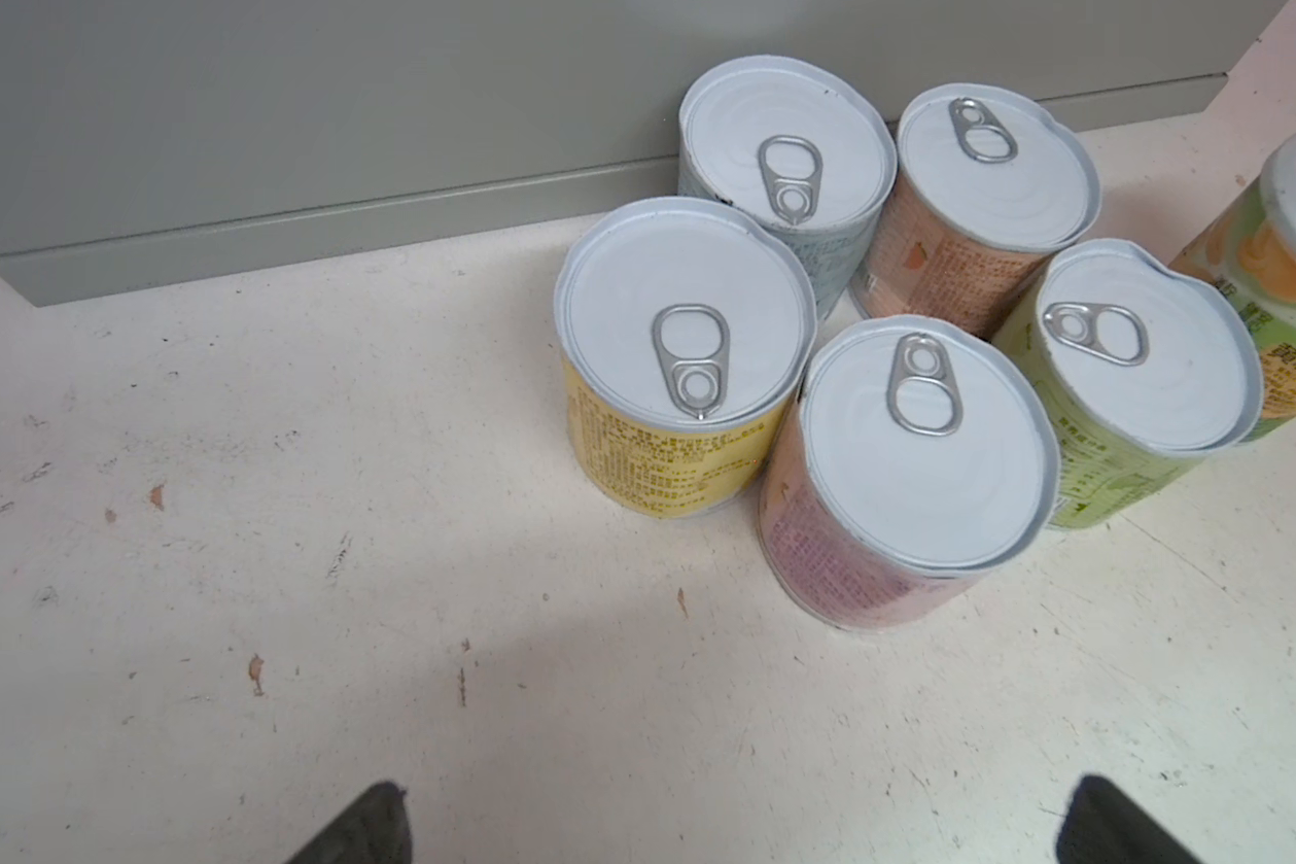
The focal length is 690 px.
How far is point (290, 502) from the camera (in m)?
0.218
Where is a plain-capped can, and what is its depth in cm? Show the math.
Location: (1131, 351)
Opposite edges: (1090, 241), (1168, 482)
Size in the image = √((1168 − 1090)² + (482 − 241)²) = 253 px
Physical size ≈ 7.8 cm
Depth = focal length × physical size ÷ size in the image = 690 × 7.8 ÷ 253 = 21.3 cm
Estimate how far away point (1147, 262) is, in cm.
23.5
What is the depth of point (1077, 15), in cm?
29.1
